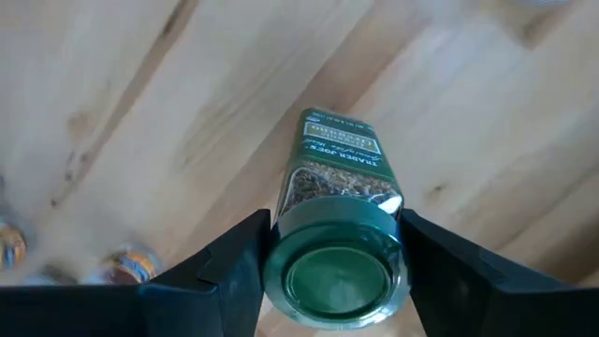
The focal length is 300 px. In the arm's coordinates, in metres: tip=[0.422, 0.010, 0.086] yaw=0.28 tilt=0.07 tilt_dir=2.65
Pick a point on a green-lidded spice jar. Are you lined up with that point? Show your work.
Green-lidded spice jar: pixel (335, 270)
Spot straight below the gripper: (334, 221)
Error right in the image: about -0.002 m
Error up in the image: about -0.002 m
Image right, in the arm's axes = (cos(yaw), sin(yaw)) = (cos(0.28), sin(0.28)) = (0.961, 0.276)
Image up, in the arm's axes = (-sin(yaw), cos(yaw)) = (-0.276, 0.961)
Move = error right * image right + error up * image up = -0.002 * (0.961, 0.276) + (-0.002) * (-0.276, 0.961) = (-0.001, -0.002) m
New position = tip + move = (0.422, 0.010) + (-0.001, -0.002) = (0.421, 0.008) m
Distance to move = sqrt((-0.001)^2 + (-0.002)^2) = 0.002 m
Lined up (within 0.02 m)? 0.002 < 0.02, so yes
